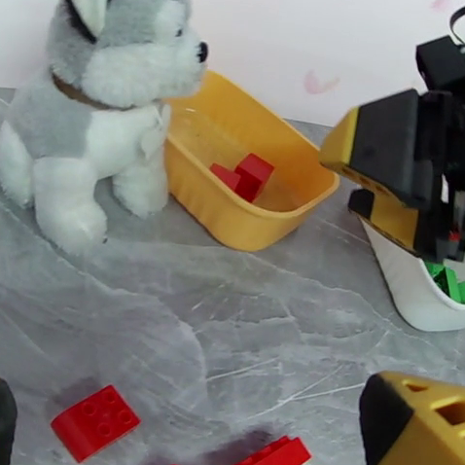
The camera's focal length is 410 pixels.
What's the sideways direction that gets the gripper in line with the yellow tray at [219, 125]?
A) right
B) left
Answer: A) right
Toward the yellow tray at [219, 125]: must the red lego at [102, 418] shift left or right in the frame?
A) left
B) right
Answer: B) right
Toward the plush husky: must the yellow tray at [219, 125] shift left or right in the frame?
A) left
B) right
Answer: A) left
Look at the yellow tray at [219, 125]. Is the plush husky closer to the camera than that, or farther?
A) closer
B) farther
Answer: A) closer
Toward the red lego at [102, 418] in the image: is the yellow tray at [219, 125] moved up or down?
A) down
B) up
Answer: A) down
